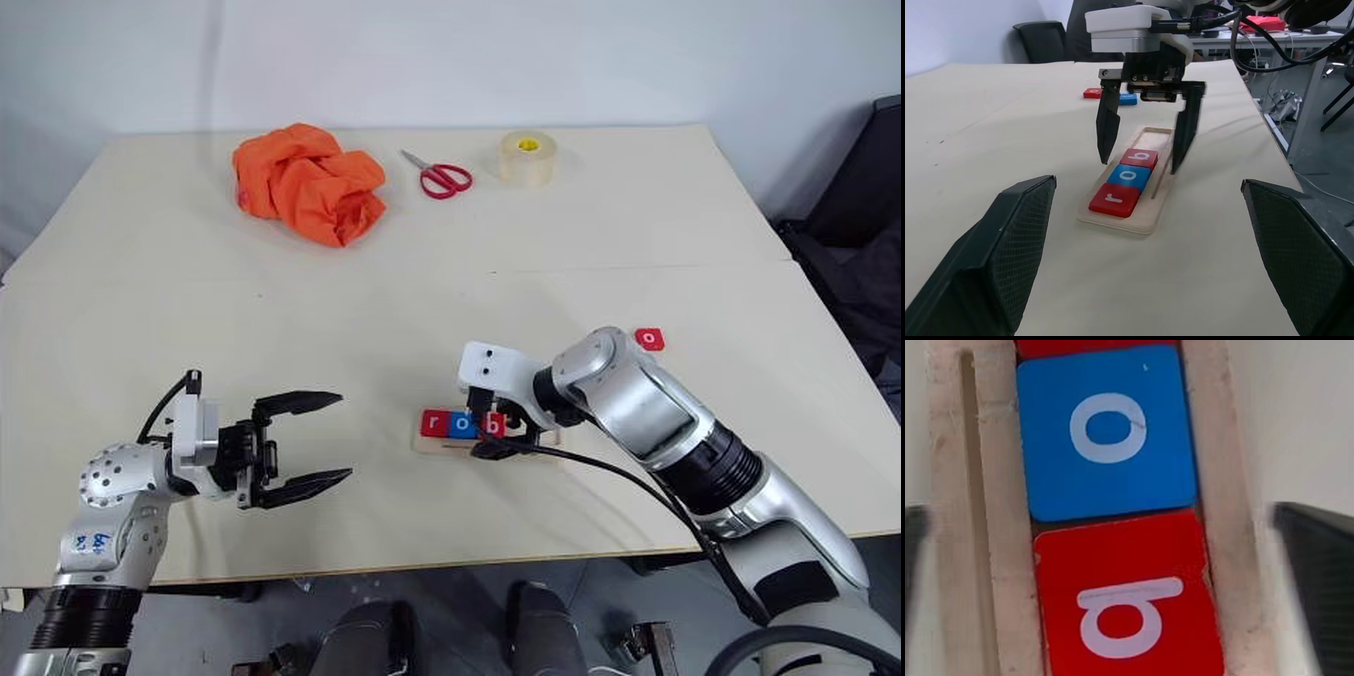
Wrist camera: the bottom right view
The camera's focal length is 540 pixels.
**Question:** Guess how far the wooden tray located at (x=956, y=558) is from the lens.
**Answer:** 4.1 inches

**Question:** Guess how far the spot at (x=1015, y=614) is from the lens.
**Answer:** 4.0 inches

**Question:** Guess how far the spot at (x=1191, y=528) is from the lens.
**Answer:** 4.0 inches

